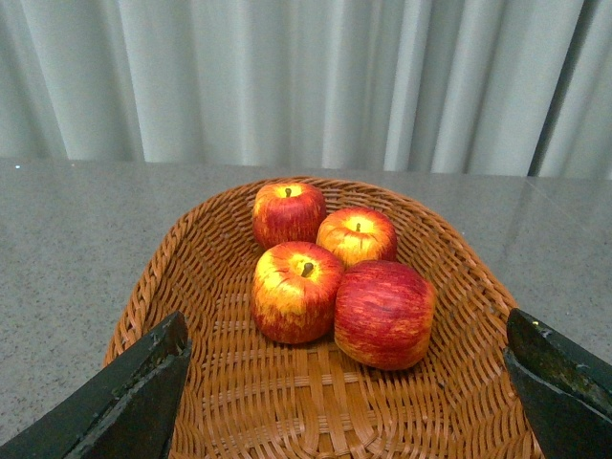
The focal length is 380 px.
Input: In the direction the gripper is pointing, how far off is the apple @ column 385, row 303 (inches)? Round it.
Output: About 4 inches along the axis.
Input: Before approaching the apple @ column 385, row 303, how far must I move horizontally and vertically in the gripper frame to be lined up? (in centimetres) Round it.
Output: The in-plane displacement from the gripper axis to the apple @ column 385, row 303 amounts to 4 centimetres right and 8 centimetres down.
